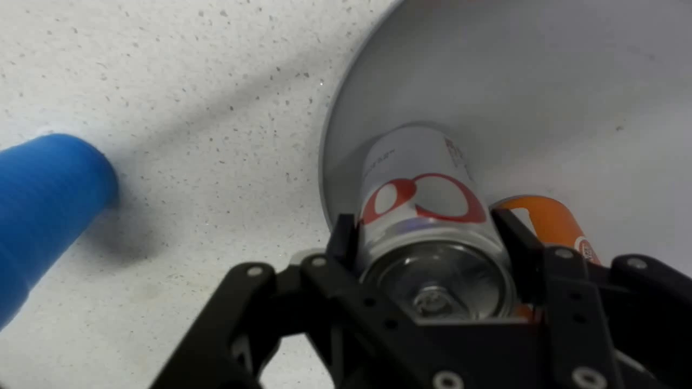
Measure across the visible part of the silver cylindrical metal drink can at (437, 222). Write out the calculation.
True size ≈ 4.8 cm
Edges: (360, 231), (490, 216)
Size in pixels = sqrt((490 - 360)^2 + (231 - 216)^2) = 131 px
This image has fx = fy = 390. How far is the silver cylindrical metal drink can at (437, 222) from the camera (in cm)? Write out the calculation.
Distance = focal length * true size / size in pixels = 390 * 4.8 / 131 = 14.3 cm
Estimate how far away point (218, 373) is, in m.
0.079
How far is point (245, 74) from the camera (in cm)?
22.1
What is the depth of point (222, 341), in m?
0.087
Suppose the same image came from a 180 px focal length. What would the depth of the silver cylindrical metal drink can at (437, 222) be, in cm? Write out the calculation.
Distance = focal length * true size / size in pixels = 180 * 4.8 / 131 = 6.6 cm
